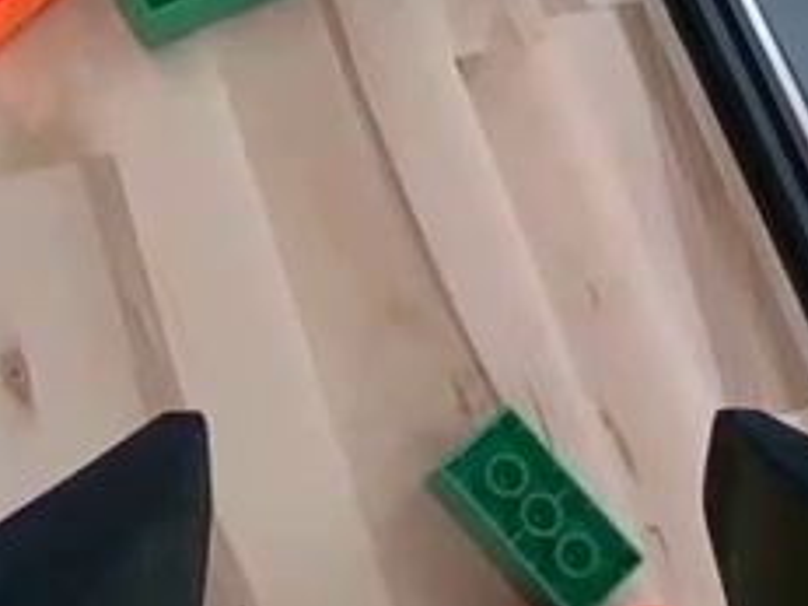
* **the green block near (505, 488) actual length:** 0.062 metres
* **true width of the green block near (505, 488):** 0.036 metres
